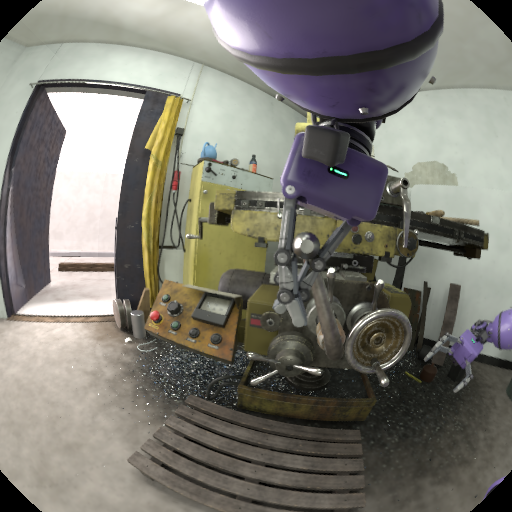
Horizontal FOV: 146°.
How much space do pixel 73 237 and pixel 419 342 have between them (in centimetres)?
823.3

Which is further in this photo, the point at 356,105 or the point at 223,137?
the point at 223,137

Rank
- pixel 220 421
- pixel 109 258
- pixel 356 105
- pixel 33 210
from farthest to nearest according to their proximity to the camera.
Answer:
1. pixel 109 258
2. pixel 33 210
3. pixel 220 421
4. pixel 356 105

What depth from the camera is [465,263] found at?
1.04m

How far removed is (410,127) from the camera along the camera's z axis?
1412 mm

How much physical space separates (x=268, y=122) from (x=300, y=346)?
2504mm

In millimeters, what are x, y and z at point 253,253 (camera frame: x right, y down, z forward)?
(-23, -23, 1875)

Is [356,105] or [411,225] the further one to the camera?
[411,225]

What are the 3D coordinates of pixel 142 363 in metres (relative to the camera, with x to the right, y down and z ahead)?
(-0.708, 0.671, 0.992)

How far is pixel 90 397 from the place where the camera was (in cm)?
57.5

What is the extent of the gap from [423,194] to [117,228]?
2732mm

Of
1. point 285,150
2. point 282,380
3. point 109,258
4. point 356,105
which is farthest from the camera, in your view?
point 109,258

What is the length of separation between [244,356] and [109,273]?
3.05m

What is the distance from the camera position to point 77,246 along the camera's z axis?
4.76m

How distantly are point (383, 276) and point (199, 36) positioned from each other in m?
3.06

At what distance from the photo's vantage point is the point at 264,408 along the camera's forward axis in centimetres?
75.7

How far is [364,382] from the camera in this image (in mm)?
806

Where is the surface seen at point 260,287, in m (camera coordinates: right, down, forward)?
(0.018, 0.126, 0.800)

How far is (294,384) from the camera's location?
82.3cm

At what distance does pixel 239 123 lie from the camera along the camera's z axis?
6.237 ft

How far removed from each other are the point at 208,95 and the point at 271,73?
229.4 centimetres

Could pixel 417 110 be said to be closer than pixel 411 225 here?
No

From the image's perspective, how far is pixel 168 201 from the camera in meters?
1.54
